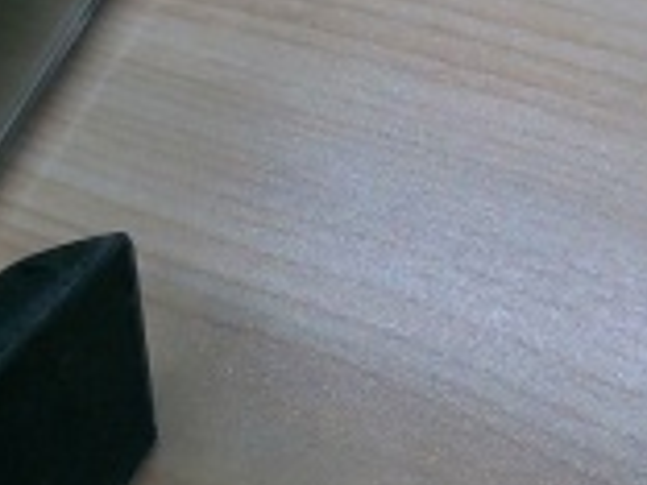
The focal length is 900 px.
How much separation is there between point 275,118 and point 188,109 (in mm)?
12

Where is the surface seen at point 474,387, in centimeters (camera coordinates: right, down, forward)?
(1.7, 1.6, 10.0)

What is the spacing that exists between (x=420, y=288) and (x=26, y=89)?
5.6 cm

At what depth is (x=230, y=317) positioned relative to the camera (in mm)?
107

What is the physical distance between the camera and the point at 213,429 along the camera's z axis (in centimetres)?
10.2

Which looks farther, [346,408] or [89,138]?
[89,138]

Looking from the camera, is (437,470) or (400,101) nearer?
(437,470)

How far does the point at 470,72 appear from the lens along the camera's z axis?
0.12m

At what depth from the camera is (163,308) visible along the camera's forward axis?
109mm

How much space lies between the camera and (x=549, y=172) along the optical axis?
0.361 feet

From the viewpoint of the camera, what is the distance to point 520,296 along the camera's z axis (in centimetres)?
10.3

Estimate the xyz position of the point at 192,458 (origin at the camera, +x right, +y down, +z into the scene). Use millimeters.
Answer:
(-14, 23, 101)

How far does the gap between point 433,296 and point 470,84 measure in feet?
0.10

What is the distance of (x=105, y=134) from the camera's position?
121 mm

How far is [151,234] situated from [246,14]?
35 mm

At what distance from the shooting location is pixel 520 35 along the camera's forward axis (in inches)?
4.71

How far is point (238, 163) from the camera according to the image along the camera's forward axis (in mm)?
116

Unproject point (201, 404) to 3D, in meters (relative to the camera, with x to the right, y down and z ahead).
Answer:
(-0.013, 0.018, 0.103)

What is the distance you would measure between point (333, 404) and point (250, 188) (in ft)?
0.10
